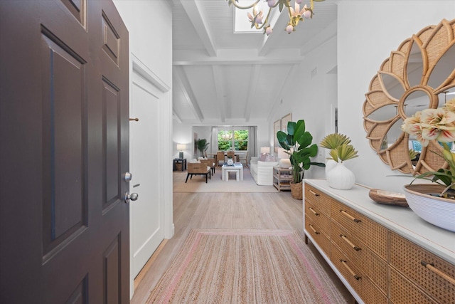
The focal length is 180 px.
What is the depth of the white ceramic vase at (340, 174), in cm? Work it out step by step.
Edge pixels: (326, 176), (354, 176)
True size ≈ 25.8 cm
Apparent size = 354 − 326 = 28 px
Distance = focal length × true size ÷ apparent size = 180 × 25.8 ÷ 28 = 165.9 cm
